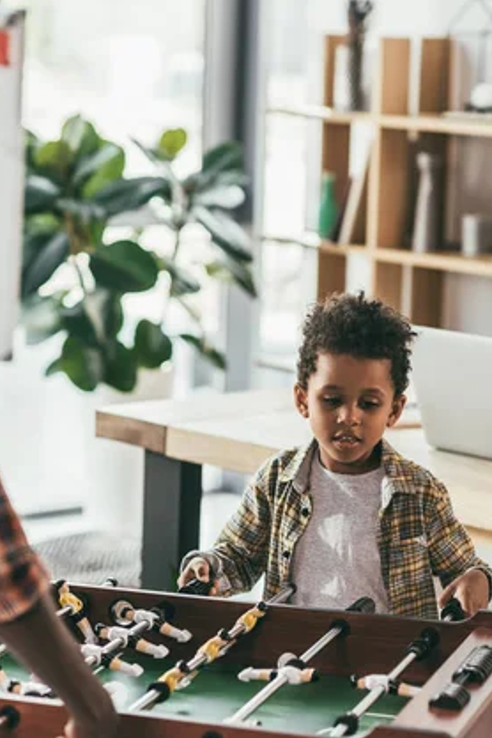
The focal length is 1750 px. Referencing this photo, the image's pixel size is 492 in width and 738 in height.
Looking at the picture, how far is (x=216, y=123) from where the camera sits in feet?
20.4

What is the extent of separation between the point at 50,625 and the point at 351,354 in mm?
980

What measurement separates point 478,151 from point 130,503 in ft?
5.28

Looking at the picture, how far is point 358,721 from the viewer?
6.45ft

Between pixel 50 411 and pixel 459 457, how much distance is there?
2.76 m

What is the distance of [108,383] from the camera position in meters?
5.37

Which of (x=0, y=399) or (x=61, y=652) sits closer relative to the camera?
(x=61, y=652)

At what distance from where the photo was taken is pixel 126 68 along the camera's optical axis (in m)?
6.03

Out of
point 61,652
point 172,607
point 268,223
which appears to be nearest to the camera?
point 61,652

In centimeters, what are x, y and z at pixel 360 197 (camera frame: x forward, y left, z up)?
(553, -36, 54)

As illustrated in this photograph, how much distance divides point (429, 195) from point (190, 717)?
3560mm

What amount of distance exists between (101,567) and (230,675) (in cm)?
320

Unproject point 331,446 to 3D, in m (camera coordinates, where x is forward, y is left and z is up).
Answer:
(2.58, -0.13, -0.12)

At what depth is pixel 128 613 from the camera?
91.0 inches

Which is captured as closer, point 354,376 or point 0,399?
point 354,376

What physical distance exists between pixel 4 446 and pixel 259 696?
395 cm

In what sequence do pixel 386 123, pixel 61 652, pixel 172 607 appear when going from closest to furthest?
pixel 61 652 < pixel 172 607 < pixel 386 123

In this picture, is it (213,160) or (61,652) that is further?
(213,160)

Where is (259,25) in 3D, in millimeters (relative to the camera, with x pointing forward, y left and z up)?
(6118, -46, 1196)

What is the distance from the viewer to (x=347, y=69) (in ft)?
18.1

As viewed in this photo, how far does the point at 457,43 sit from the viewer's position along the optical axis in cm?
537

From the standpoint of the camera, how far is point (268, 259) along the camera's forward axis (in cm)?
618

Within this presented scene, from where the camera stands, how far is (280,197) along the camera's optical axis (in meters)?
6.18
